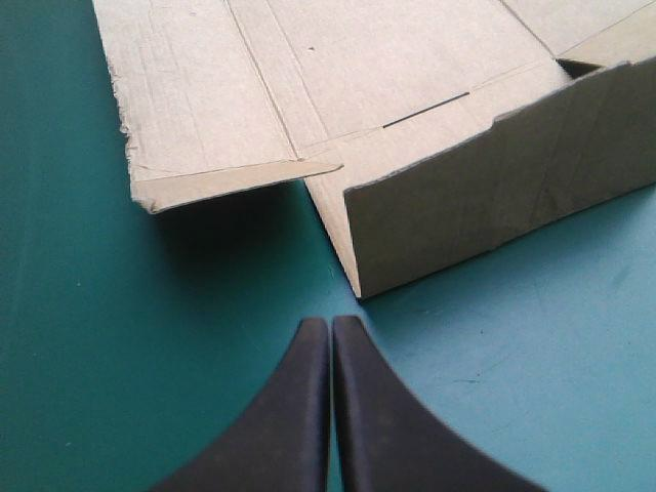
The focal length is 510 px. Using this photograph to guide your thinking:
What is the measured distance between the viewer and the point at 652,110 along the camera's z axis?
22.4 centimetres

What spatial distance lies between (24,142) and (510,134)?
312 millimetres

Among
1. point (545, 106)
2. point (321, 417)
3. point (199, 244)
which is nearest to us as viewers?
point (321, 417)

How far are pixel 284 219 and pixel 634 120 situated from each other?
176mm

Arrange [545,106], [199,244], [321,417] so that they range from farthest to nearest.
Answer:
[199,244], [545,106], [321,417]

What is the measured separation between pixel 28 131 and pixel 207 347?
213 millimetres

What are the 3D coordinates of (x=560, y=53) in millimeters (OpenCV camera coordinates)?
(148, -105, 321)

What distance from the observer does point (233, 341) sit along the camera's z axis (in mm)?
255

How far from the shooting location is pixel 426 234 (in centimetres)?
23.3

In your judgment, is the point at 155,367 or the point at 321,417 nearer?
the point at 321,417

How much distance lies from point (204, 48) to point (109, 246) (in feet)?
0.522

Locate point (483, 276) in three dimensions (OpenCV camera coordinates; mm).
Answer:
(81, 28, 258)

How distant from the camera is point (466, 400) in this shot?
229 mm

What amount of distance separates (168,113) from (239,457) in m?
0.296

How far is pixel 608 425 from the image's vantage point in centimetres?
21.7

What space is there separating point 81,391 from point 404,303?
16.6 centimetres

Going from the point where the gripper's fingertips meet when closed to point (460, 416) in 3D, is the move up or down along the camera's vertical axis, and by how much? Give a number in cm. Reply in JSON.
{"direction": "down", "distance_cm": 5.5}

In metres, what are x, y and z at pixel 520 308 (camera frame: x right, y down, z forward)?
(0.095, 0.042, 0.247)

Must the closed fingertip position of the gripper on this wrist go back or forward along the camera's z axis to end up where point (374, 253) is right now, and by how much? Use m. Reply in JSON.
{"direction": "forward", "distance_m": 0.109}

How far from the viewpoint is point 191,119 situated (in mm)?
326

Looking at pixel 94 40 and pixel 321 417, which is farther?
pixel 94 40

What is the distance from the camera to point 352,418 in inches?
3.02

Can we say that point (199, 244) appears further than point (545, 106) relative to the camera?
Yes

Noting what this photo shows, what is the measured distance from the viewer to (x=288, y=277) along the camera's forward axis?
0.882ft

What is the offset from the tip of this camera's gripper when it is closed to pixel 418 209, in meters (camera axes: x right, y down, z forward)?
(0.039, -0.036, 0.095)

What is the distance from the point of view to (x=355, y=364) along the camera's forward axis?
0.092 meters

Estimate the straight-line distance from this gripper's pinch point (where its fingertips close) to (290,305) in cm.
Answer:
14.2
